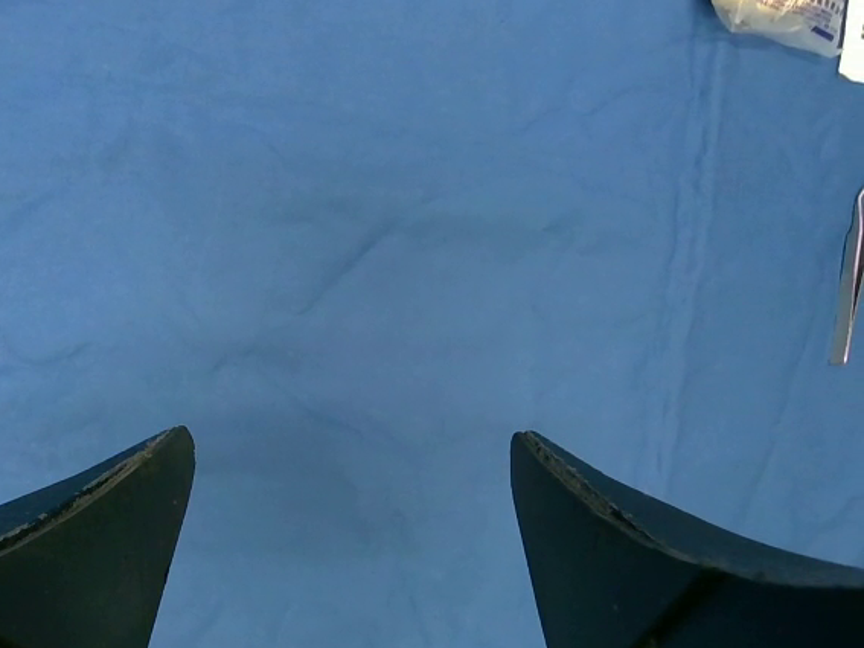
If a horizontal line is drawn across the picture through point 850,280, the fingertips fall below it.
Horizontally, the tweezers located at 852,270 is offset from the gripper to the right.
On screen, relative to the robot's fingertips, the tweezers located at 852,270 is higher.
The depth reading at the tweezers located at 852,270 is 37.2 cm.
